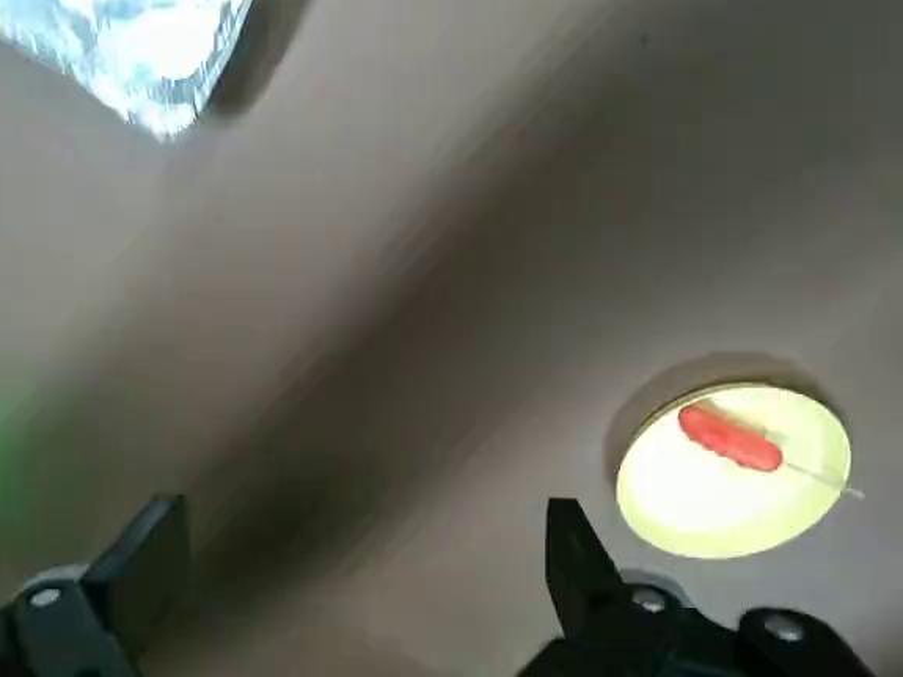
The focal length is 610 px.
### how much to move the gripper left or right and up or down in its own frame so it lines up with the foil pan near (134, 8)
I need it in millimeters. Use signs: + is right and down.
(-162, -206)

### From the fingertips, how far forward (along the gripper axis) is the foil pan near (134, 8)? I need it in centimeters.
24.2

